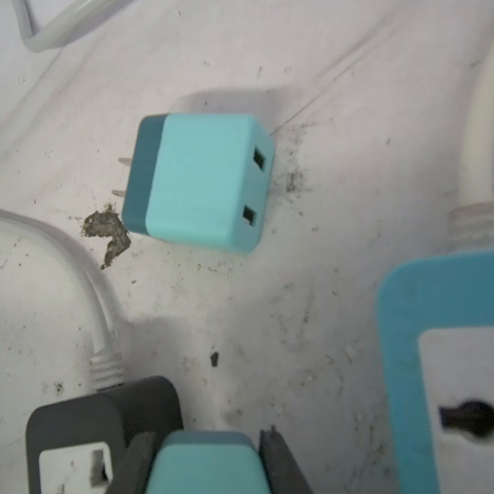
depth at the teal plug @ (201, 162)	11.1 centimetres
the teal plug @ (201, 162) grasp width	4.9 centimetres
